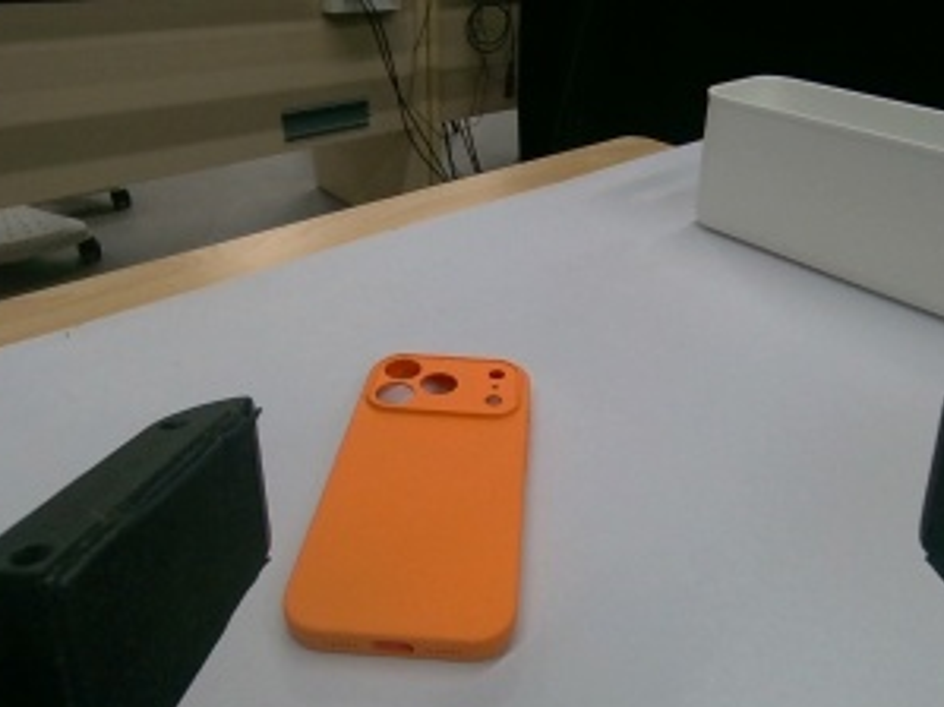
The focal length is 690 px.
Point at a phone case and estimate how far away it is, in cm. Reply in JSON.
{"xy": [421, 506], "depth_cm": 25.2}
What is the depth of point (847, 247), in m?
0.43
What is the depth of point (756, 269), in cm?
45.2
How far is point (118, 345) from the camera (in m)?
0.35
